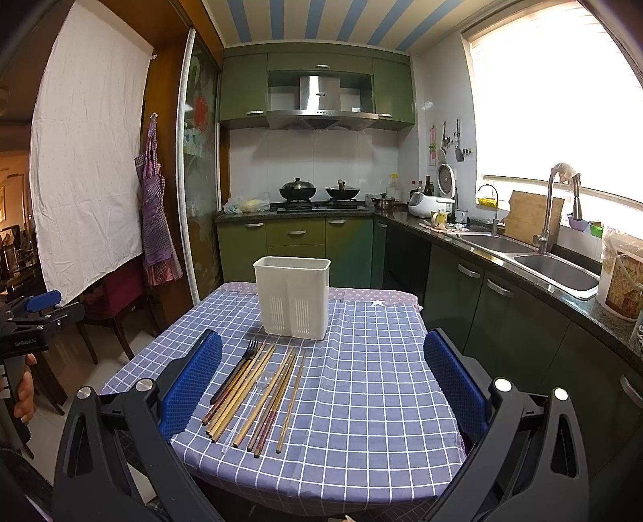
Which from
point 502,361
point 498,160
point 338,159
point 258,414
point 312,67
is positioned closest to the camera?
point 258,414

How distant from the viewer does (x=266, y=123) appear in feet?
6.478

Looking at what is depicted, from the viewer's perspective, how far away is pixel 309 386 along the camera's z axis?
1.219 ft

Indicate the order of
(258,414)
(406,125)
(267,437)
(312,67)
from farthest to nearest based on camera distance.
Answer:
1. (406,125)
2. (312,67)
3. (258,414)
4. (267,437)

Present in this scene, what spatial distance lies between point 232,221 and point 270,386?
1693 millimetres

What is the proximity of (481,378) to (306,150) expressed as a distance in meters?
2.478

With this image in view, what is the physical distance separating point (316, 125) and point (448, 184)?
127.4cm

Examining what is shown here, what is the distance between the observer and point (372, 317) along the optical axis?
0.577m

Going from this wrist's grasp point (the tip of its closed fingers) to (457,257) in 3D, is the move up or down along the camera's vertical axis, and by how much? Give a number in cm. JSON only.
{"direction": "up", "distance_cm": 6.9}

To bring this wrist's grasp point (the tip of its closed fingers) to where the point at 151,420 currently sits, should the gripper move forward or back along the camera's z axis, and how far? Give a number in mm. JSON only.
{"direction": "back", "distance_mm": 80}

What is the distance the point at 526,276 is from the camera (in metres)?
0.562

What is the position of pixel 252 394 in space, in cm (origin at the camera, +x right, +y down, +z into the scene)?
(-10.8, 20.8, 35.0)

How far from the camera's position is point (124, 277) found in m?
1.169

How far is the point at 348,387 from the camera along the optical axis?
1.199 ft

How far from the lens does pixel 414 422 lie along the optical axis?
0.284 metres

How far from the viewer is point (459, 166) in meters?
1.526

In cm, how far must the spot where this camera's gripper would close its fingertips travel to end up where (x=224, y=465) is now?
26.0

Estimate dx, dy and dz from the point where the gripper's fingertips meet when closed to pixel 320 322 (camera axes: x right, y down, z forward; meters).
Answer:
(0.002, 0.077, 0.348)

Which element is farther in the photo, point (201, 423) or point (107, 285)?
point (107, 285)

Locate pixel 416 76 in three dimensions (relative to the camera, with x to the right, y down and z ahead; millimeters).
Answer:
(909, -1771, 1692)

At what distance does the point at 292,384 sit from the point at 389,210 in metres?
1.863

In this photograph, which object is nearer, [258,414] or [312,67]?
[258,414]

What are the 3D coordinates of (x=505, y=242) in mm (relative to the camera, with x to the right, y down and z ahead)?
(969, -118, 1022)

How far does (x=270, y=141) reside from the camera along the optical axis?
85.70 inches

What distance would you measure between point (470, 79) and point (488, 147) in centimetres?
55.4

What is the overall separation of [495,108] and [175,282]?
2.369m

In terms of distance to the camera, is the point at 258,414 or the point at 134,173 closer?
the point at 258,414
